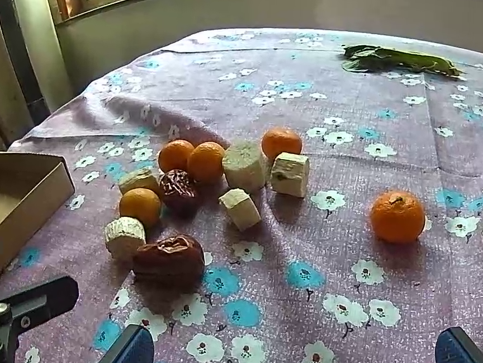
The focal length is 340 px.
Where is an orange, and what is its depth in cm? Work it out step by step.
Position in the image: (396, 212)
Edges: (369, 217), (425, 217)
Size in pixels = 425 - 369 = 56 px
True size ~ 3.6 cm
Depth = focal length * true size / size in pixels = 340 * 3.6 / 56 = 21.9 cm
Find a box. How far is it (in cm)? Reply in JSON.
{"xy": [8, 194], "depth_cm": 30.2}
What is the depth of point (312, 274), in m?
0.200
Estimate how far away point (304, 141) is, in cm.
31.9
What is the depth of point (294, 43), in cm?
58.3
